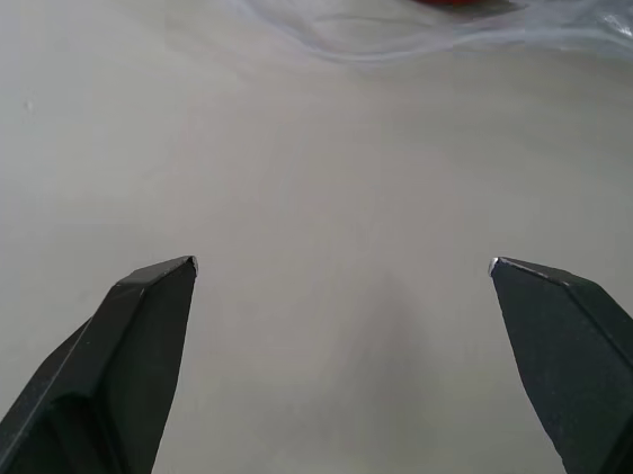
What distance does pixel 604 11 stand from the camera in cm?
20.9

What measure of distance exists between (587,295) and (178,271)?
2.91 inches

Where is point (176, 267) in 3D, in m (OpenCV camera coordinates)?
(-0.028, 0.006, 0.087)

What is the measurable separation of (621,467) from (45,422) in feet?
0.259

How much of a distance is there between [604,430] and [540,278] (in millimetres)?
28

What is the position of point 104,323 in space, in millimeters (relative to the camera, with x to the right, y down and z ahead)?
(-32, 13, 66)

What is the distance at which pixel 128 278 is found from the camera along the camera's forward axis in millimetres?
78

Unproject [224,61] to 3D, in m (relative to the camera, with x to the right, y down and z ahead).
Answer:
(-0.040, -0.076, 0.193)

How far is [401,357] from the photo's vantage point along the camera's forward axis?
5.02 inches

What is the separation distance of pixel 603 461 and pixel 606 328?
0.020 meters

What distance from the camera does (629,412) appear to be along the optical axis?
2.39 inches

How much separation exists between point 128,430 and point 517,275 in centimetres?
7.7

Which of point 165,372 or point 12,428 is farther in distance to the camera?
point 165,372

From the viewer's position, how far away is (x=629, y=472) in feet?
0.202

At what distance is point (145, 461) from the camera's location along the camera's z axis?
0.230 ft

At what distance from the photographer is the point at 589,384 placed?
0.225ft

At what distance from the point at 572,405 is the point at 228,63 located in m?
0.178

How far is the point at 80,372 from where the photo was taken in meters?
0.059

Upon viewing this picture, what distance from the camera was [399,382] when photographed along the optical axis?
0.401 feet

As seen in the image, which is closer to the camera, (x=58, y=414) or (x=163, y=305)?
(x=58, y=414)

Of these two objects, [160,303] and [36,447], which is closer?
[36,447]
